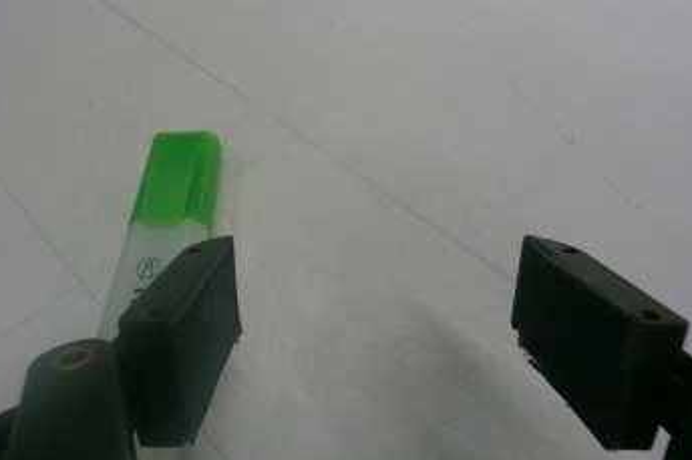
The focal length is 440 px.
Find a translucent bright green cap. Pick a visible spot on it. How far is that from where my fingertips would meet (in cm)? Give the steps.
Where the fingertips would meet: pixel (371, 266), depth ≈ 11.2 cm
Translucent bright green cap: pixel (176, 197), depth ≈ 13.8 cm
Forward = object depth − fingertip depth = 13.8 − 11.2 = 2.6 cm
Right of the fingertips ≈ -6.0 cm
Down from the fingertips ≈ -2.0 cm
Total distance = √(forward² + right² + down²) = √(2.6² + (-6.0)² + (-2.0)²) = 6.8 cm
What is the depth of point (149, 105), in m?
0.18
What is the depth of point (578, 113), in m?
0.18
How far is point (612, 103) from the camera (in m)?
0.19
